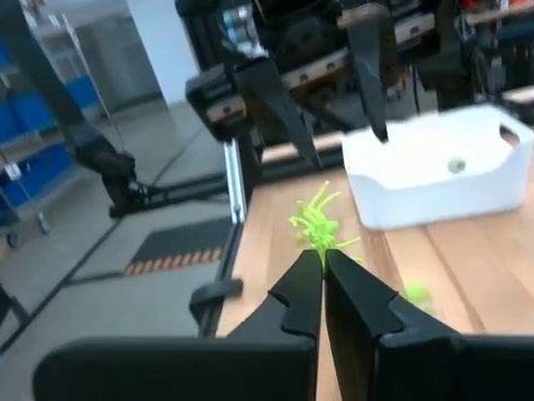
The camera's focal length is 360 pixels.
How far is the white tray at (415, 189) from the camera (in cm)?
36.8
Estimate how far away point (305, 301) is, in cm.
7.1
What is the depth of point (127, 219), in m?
2.888
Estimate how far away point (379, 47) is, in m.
0.228
